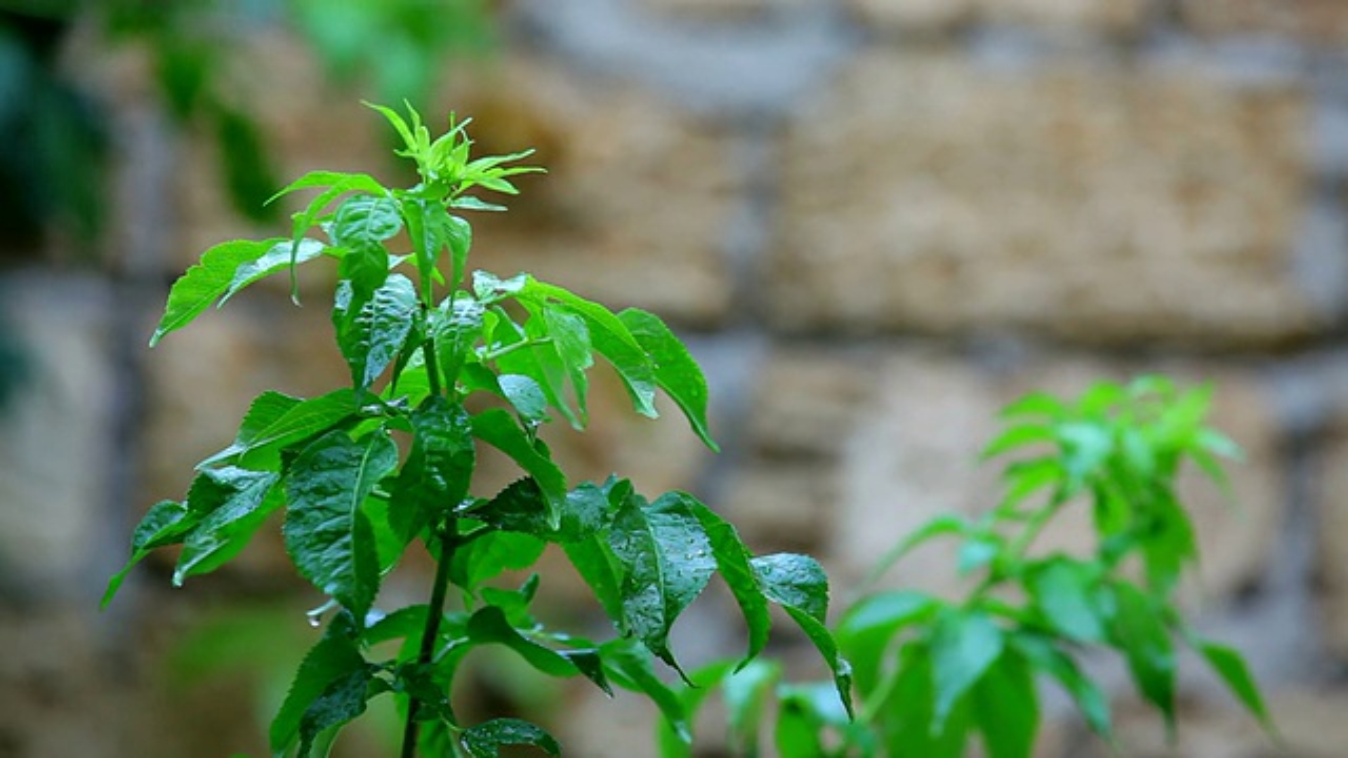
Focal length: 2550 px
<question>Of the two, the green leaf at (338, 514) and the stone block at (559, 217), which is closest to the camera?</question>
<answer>the green leaf</answer>
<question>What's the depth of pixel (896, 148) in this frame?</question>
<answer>2.07 metres</answer>
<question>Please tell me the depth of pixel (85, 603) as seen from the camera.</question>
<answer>2.03 metres</answer>
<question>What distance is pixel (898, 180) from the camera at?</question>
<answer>2.07 metres</answer>
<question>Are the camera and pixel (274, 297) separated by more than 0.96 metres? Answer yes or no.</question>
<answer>yes</answer>
